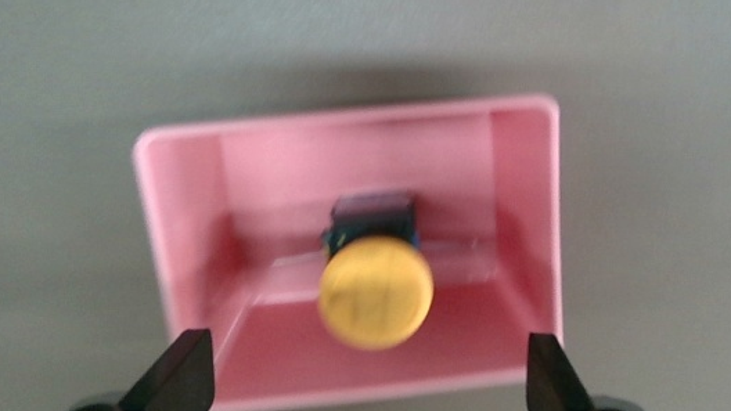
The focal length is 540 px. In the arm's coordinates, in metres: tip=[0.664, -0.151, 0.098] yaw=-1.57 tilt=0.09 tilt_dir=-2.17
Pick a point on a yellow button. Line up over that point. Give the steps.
Yellow button: at (377, 287)
Going straight down, the gripper lands at: (373, 316)
Error right in the image ~ 0.002 m
Error up in the image ~ 0.010 m
Image right, in the arm's axes = (cos(yaw), sin(yaw)) = (cos(-1.57), sin(-1.57)) = (0.001, -1.000)
Image up, in the arm's axes = (-sin(yaw), cos(yaw)) = (1.000, 0.001)
Move = error right * image right + error up * image up = 0.002 * (0.001, -1.000) + 0.010 * (1.000, 0.001) = (0.010, -0.002) m
New position = tip + move = (0.664, -0.151) + (0.010, -0.002) = (0.674, -0.153) m
Length of the move = sqrt(0.010**2 + (-0.002)**2) = 0.010 m
Lined up already (within 0.02 m)? 0.010 < 0.02, so yes
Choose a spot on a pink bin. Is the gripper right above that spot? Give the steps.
Pink bin: at (238, 194)
Going straight down, the gripper lands at: (373, 316)
Error right in the image ~ -0.061 m
Error up in the image ~ 0.025 m
Image right, in the arm's axes = (cos(yaw), sin(yaw)) = (cos(-1.57), sin(-1.57)) = (0.001, -1.000)
Image up, in the arm's axes = (-sin(yaw), cos(yaw)) = (1.000, 0.001)
Move = error right * image right + error up * image up = -0.061 * (0.001, -1.000) + 0.025 * (1.000, 0.001) = (0.025, 0.061) m
New position = tip + move = (0.664, -0.151) + (0.025, 0.061) = (0.689, -0.090) m
Length of the move = sqrt(0.025**2 + 0.061**2) = 0.066 m
Lined up (within 0.02 m)? 0.066 >= 0.02, so no
